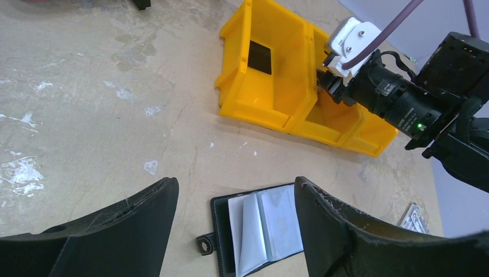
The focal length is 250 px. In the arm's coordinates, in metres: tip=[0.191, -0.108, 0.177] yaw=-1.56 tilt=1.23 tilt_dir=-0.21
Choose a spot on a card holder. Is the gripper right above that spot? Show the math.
Card holder: at (216, 240)
Where the gripper would land: (161, 203)
Error right in the image ≈ 0.070 m
Error up in the image ≈ -0.041 m
Image right, in the arm's axes = (cos(yaw), sin(yaw)) = (cos(-1.56), sin(-1.56)) = (0.011, -1.000)
Image up, in the arm's axes = (-sin(yaw), cos(yaw)) = (1.000, 0.011)
Move = error right * image right + error up * image up = 0.070 * (0.011, -1.000) + (-0.041) * (1.000, 0.011) = (-0.040, -0.070) m
New position = tip + move = (0.191, -0.108) + (-0.040, -0.070) = (0.151, -0.178) m
Distance to move = sqrt((-0.040)^2 + (-0.070)^2) = 0.081 m
Lined up (within 0.02 m)? 0.081 >= 0.02, so no
